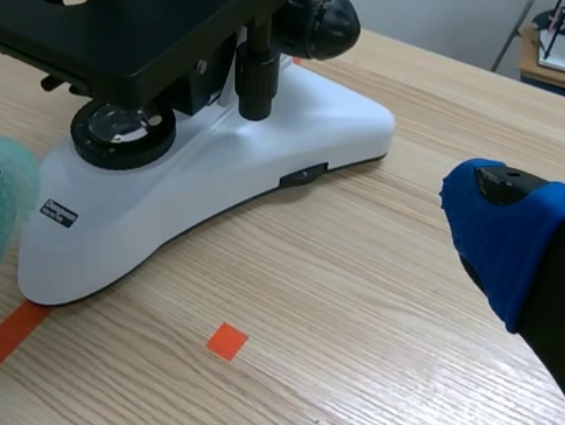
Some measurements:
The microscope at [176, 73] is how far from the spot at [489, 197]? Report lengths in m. 0.163 metres
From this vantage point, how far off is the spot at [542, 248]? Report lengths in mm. 91 millimetres
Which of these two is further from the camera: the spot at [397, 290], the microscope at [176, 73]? the spot at [397, 290]
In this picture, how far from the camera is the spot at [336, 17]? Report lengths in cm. 32.5 centimetres
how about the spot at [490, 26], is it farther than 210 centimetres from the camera nope
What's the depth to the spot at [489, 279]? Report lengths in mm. 106 millimetres
